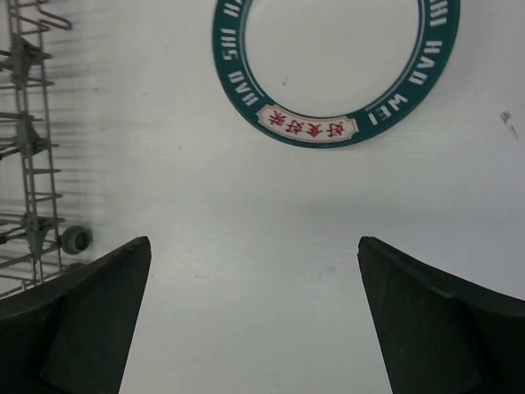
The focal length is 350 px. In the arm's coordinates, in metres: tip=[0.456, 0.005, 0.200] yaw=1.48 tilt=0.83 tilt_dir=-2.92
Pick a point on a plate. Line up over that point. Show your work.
Plate: pixel (333, 38)
Spot straight below the gripper: (321, 200)
Error right in the image ≈ 0.013 m
Error up in the image ≈ 0.151 m
Image right, in the arm's axes = (cos(yaw), sin(yaw)) = (cos(1.48), sin(1.48)) = (0.091, 0.996)
Image up, in the arm's axes = (-sin(yaw), cos(yaw)) = (-0.996, 0.091)
Move = error right × image right + error up × image up = 0.013 × (0.091, 0.996) + 0.151 × (-0.996, 0.091) = (-0.149, 0.027) m
New position = tip + move = (0.456, 0.005) + (-0.149, 0.027) = (0.307, 0.032) m
Distance to move = √((-0.149)² + 0.027²) = 0.151 m
Lined up already (within 0.02 m)? 0.151 ≥ 0.02, so no
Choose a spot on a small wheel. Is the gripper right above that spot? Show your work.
Small wheel: pixel (76, 239)
Spot straight below the gripper: (321, 200)
Error right in the image ≈ -0.289 m
Error up in the image ≈ -0.051 m
Image right, in the arm's axes = (cos(yaw), sin(yaw)) = (cos(1.48), sin(1.48)) = (0.091, 0.996)
Image up, in the arm's axes = (-sin(yaw), cos(yaw)) = (-0.996, 0.091)
Move = error right × image right + error up × image up = -0.289 × (0.091, 0.996) + (-0.051) × (-0.996, 0.091) = (0.024, -0.292) m
New position = tip + move = (0.456, 0.005) + (0.024, -0.292) = (0.480, -0.287) m
Distance to move = √(0.024² + (-0.292)²) = 0.293 m
Lined up (within 0.02 m)? 0.293 ≥ 0.02, so no
